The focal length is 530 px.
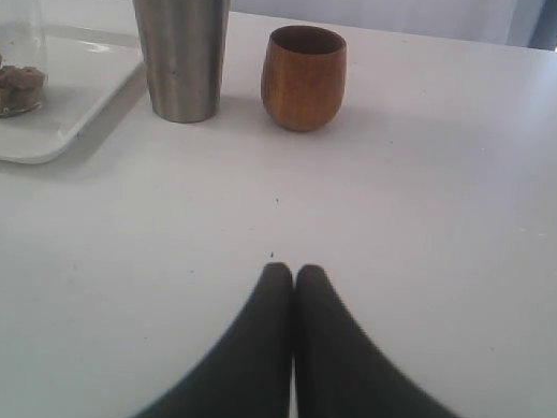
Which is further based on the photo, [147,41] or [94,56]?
[94,56]

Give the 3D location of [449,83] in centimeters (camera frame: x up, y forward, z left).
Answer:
(14.4, 59.9, -19.6)

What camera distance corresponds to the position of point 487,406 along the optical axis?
11.22 inches

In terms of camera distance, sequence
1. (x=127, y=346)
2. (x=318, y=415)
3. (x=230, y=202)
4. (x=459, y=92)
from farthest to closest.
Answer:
(x=459, y=92), (x=230, y=202), (x=127, y=346), (x=318, y=415)

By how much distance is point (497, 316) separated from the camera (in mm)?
333

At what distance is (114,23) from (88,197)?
36.3 cm

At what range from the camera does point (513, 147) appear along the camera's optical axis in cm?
49.5

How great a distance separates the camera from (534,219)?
1.348 ft

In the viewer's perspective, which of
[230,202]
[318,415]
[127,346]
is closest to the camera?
[318,415]

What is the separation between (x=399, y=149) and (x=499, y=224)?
0.12 m

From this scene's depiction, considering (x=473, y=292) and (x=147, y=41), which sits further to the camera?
(x=147, y=41)

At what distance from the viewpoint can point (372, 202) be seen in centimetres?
41.3

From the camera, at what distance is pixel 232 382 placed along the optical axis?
2.89 inches

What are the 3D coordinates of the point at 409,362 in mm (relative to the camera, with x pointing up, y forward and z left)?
(-86, 302, -73)

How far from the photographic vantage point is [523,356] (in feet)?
1.02

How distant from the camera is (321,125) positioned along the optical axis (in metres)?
0.48

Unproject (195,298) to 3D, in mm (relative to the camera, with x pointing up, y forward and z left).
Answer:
(-54, 328, 50)

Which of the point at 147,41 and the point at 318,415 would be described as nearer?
the point at 318,415

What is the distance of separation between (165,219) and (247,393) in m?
0.32

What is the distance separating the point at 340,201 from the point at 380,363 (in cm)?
33.7

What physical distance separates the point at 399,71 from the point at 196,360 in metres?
0.45

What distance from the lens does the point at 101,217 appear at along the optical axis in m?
0.38

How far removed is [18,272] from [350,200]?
23.5 cm
